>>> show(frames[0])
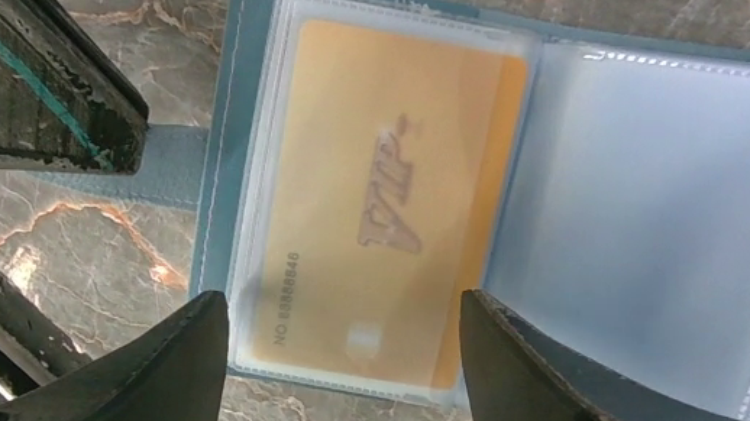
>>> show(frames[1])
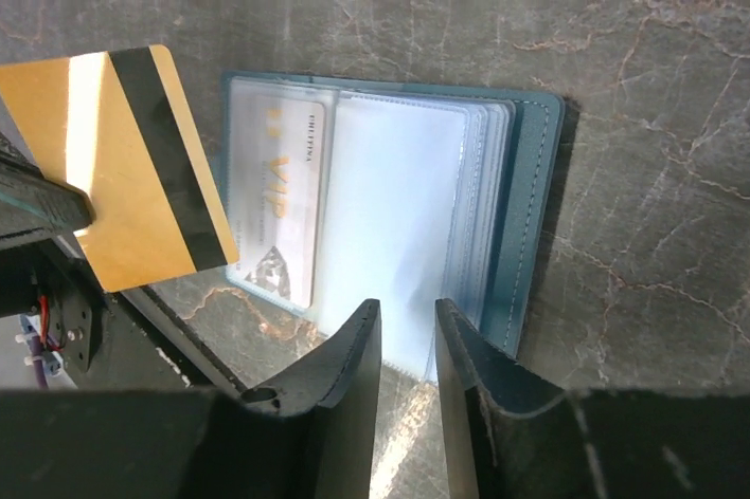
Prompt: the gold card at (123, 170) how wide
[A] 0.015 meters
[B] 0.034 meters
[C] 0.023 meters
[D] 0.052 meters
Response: [D]

